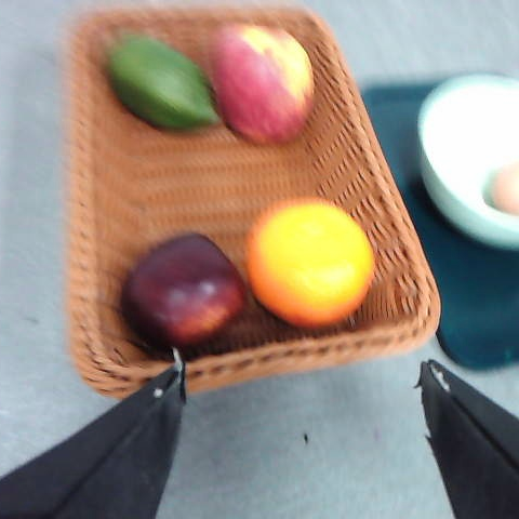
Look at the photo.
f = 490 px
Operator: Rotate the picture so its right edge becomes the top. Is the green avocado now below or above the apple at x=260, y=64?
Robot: below
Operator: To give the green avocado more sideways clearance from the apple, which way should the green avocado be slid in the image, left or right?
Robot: left
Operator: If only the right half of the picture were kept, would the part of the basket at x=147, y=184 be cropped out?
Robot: yes
